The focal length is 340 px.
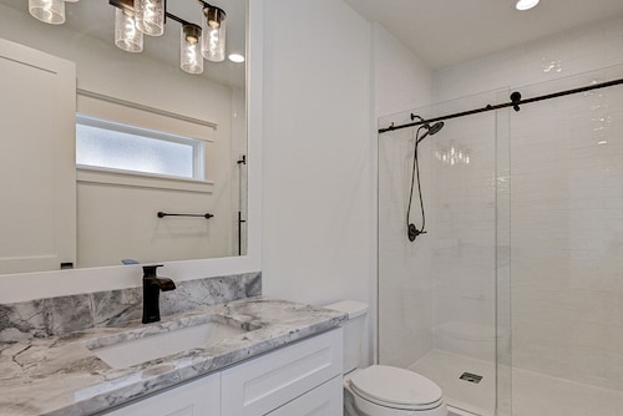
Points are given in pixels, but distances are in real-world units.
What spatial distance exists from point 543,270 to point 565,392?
830mm

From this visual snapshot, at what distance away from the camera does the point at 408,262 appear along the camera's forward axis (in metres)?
2.55

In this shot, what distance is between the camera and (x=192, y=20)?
153 cm

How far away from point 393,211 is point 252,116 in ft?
4.31

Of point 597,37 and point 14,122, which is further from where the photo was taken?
point 597,37

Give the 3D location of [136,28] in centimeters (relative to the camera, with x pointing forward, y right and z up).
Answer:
(135, -64, 67)

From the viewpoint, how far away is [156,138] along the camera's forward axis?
1414mm

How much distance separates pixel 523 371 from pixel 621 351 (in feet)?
2.08

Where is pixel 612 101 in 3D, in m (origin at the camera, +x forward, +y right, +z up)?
(2.10, 2.01, 0.71)

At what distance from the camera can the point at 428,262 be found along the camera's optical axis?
272cm

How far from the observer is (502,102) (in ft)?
6.84

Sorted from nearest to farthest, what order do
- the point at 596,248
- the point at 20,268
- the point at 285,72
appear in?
the point at 20,268 → the point at 285,72 → the point at 596,248

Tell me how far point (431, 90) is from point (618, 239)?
1900 mm

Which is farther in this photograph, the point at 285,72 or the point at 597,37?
the point at 597,37

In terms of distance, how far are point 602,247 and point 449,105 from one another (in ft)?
4.74

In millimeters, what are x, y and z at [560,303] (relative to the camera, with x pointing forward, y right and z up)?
(2280, 1833, -701)

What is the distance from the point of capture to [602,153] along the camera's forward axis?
2.16 metres

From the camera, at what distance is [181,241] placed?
1.42 meters

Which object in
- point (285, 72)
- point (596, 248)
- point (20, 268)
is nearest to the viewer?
point (20, 268)

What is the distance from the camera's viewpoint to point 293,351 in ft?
3.50

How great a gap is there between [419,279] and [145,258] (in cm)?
204

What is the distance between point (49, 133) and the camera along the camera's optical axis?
114cm
